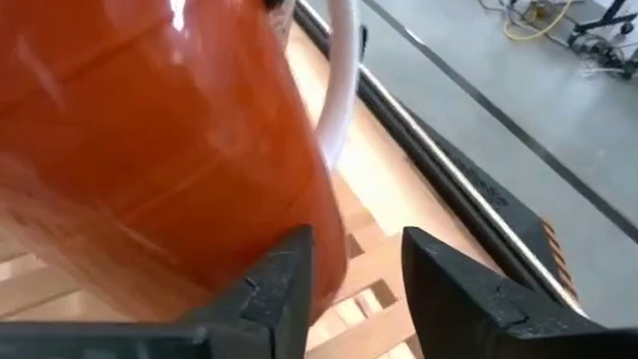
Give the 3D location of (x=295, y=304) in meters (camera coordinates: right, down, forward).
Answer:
(-0.004, 0.024, 0.078)

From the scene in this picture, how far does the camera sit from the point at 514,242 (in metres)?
0.403

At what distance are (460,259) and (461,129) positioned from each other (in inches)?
76.39

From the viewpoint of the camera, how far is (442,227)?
0.423 meters

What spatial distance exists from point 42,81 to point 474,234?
0.417 meters

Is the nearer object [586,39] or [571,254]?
[571,254]

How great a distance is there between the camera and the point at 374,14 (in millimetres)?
2500

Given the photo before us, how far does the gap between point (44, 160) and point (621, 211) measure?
208.1 cm

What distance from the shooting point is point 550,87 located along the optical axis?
2226 millimetres

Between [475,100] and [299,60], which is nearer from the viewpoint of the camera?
[299,60]

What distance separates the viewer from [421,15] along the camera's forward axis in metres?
2.566

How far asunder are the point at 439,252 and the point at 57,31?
0.082 metres

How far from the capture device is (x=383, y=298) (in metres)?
0.189

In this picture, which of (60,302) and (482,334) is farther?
(60,302)

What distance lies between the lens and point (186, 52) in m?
0.074

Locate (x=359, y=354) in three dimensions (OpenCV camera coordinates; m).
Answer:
(0.017, 0.072, 0.165)

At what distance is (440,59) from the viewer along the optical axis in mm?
2257
